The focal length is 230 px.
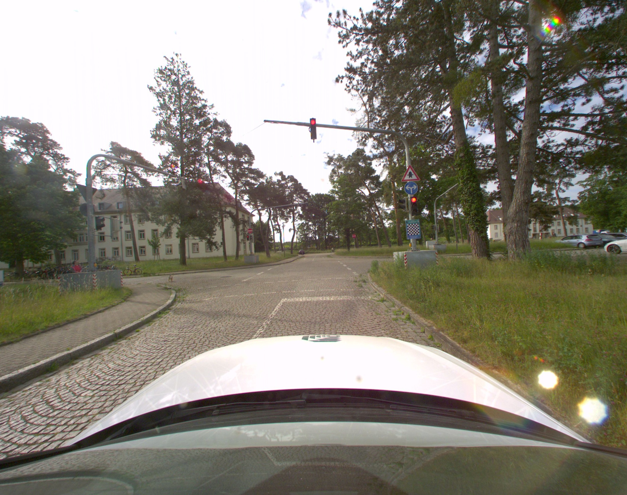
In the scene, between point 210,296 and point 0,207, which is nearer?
point 210,296

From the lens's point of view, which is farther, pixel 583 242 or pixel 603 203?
pixel 603 203

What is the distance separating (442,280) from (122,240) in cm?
6437

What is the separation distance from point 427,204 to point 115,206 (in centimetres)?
6483

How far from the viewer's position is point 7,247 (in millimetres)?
21921

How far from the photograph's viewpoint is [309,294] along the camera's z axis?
791cm

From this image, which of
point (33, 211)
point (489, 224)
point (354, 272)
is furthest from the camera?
point (33, 211)

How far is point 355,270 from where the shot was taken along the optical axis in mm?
14506

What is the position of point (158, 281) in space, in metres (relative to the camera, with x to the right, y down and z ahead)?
(-10.74, 2.35, 15.81)

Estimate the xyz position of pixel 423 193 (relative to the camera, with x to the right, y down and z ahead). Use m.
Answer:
(17.34, -8.58, 38.48)

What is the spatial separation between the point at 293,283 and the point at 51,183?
3026cm

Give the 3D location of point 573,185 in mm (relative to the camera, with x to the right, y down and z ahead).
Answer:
(71515, -16694, 65539)

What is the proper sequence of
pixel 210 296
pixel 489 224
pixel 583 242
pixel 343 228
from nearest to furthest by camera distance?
pixel 210 296, pixel 489 224, pixel 583 242, pixel 343 228

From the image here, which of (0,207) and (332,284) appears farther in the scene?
(0,207)

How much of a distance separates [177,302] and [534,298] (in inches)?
402

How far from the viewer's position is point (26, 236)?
2319 cm

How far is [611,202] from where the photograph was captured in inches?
2812

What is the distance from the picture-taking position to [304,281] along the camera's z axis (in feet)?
36.0

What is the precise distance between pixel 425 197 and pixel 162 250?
54100 millimetres

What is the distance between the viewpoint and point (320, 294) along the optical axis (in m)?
7.49

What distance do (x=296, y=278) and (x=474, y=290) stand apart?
8.03 meters

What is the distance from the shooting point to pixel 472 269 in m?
8.56

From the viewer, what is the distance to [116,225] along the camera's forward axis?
11.5m
